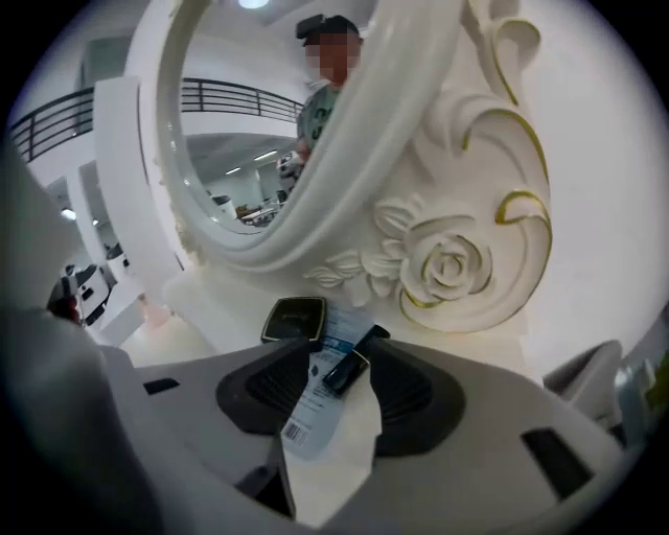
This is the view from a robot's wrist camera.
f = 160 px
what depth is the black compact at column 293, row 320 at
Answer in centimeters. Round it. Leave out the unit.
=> 17
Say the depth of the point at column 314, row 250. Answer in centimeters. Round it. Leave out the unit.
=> 14
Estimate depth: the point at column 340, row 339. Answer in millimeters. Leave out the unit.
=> 160
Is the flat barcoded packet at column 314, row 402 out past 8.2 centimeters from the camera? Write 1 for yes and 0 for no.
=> 1
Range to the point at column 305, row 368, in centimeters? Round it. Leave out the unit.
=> 9
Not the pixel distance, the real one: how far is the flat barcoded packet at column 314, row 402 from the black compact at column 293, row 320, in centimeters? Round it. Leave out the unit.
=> 9
